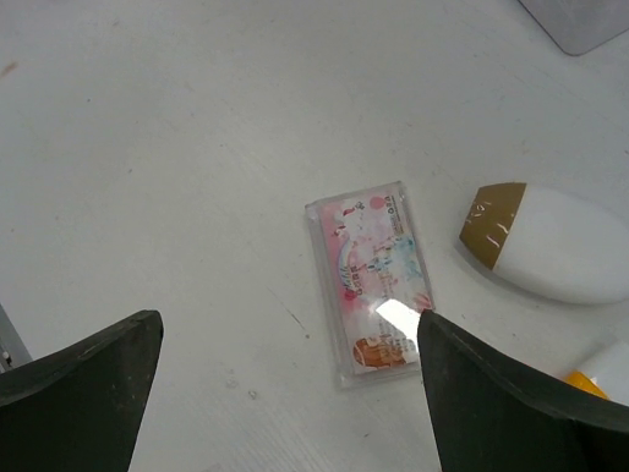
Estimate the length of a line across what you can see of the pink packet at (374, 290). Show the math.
Actual span ~ 11.3 cm
Endpoints: (356, 192), (391, 375)
Apparent span = sqrt((391 - 356)**2 + (375 - 192)**2) = 186 px
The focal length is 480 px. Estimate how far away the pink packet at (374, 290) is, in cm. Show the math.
Distance = focal length * actual span / apparent span = 480 * 11.3 / 186 = 29.2 cm
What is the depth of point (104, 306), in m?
0.329
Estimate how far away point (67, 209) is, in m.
0.358
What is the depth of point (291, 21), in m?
0.365
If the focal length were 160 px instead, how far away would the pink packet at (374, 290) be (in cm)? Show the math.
Distance = focal length * actual span / apparent span = 160 * 11.3 / 186 = 9.7 cm
